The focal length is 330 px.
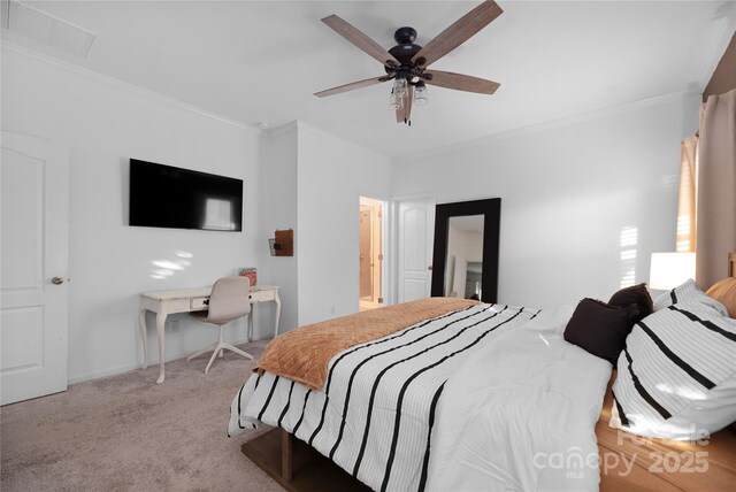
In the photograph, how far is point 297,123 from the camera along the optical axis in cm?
380

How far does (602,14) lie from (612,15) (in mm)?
75

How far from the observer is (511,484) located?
36.4 inches

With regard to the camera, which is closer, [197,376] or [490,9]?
[490,9]

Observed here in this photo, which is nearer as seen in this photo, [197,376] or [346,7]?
[346,7]

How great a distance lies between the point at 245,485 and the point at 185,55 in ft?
9.55

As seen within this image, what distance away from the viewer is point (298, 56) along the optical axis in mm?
2510

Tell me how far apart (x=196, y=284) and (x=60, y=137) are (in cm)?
169

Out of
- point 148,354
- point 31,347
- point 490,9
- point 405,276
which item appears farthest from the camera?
point 405,276

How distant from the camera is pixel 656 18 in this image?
2096mm

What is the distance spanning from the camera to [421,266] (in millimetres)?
5020

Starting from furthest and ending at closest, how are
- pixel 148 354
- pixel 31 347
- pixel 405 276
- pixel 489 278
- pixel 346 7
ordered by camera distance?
1. pixel 405 276
2. pixel 489 278
3. pixel 148 354
4. pixel 31 347
5. pixel 346 7

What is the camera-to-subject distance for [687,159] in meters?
2.85

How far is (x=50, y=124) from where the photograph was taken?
2.65 metres

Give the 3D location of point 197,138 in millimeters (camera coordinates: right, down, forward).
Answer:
(-1848, -1163, 3529)

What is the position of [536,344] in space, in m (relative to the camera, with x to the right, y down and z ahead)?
(0.84, 0.49, 1.63)

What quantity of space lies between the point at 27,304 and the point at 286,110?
108 inches

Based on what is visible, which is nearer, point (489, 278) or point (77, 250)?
point (77, 250)

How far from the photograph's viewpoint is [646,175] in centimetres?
323

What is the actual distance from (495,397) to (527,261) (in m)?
3.26

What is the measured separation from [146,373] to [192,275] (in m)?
1.00

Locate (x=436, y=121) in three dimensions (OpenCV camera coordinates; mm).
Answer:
(784, -1430, 3738)

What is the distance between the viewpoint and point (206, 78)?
2.86 meters
